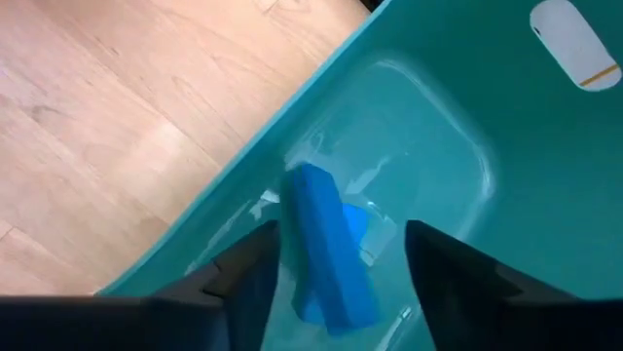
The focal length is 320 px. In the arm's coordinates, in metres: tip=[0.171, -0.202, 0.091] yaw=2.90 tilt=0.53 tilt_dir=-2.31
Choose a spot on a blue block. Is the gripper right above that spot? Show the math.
Blue block: at (329, 228)
Spot straight below the gripper: (294, 221)
Gap right in the image ≈ 0.015 m
Gap up in the image ≈ -0.003 m
Image right, in the arm's axes = (cos(yaw), sin(yaw)) = (cos(2.90), sin(2.90)) = (-0.971, 0.239)
Image up, in the arm's axes = (-sin(yaw), cos(yaw)) = (-0.239, -0.971)
Move = gap right · image right + gap up · image up = 0.015 · (-0.971, 0.239) + (-0.003) · (-0.239, -0.971) = (-0.014, 0.006) m
Goal = tip + move = (0.171, -0.202) + (-0.014, 0.006) = (0.157, -0.196) m
Distance to move = √((-0.014)² + 0.006²) = 0.015 m
Lined up (within 0.02 m)? 0.015 < 0.02, so yes
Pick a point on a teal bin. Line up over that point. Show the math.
Teal bin: at (453, 122)
Spot straight below the gripper: (294, 221)
Gap right in the image ≈ 0.130 m
Gap up in the image ≈ 0.074 m
Image right, in the arm's axes = (cos(yaw), sin(yaw)) = (cos(2.90), sin(2.90)) = (-0.971, 0.239)
Image up, in the arm's axes = (-sin(yaw), cos(yaw)) = (-0.239, -0.971)
Move = gap right · image right + gap up · image up = 0.130 · (-0.971, 0.239) + 0.074 · (-0.239, -0.971) = (-0.144, -0.041) m
Goal = tip + move = (0.171, -0.202) + (-0.144, -0.041) = (0.027, -0.243) m
Distance to move = √((-0.144)² + (-0.041)²) = 0.150 m
Lined up before moving (within 0.02 m)? 0.150 ≥ 0.02, so no
